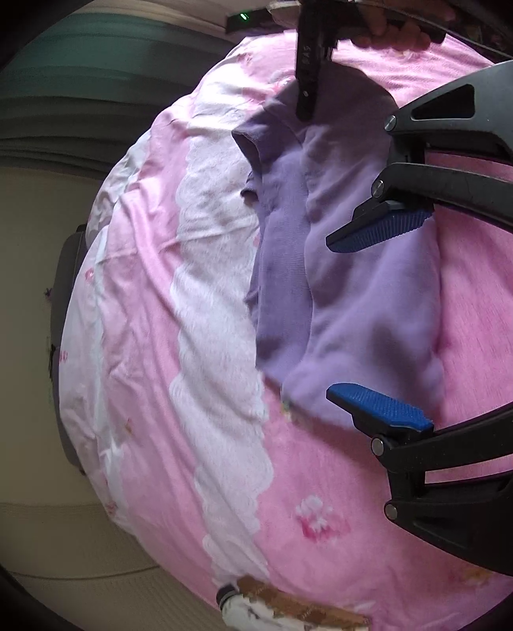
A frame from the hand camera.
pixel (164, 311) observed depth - 0.321 m
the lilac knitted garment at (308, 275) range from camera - 0.193 m
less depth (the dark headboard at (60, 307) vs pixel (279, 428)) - Pixel (279, 428)
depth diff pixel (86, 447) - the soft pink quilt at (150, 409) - 0.121 m
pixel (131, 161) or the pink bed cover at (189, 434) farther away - Pixel (131, 161)
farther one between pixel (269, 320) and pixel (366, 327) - Pixel (269, 320)
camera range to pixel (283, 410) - 0.242 m
